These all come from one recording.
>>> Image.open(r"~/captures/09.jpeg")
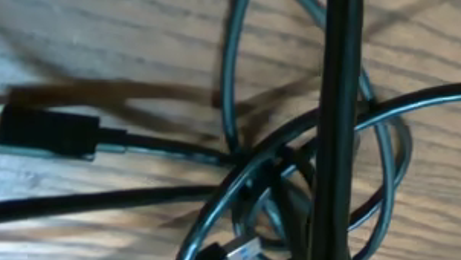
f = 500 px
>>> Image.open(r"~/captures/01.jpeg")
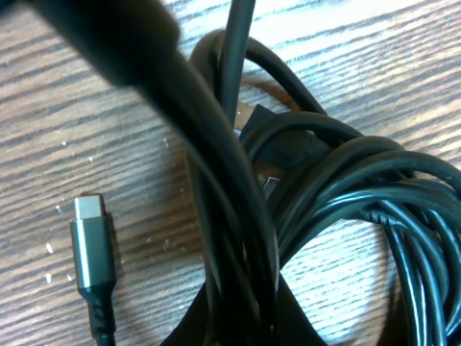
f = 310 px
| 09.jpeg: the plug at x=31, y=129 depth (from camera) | 134 millimeters |
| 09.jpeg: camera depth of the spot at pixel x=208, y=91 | 149 millimeters |
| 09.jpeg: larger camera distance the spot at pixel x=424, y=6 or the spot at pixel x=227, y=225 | the spot at pixel x=227, y=225 |
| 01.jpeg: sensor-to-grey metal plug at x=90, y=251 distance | 104 millimeters |
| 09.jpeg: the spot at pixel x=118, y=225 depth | 174 millimeters |
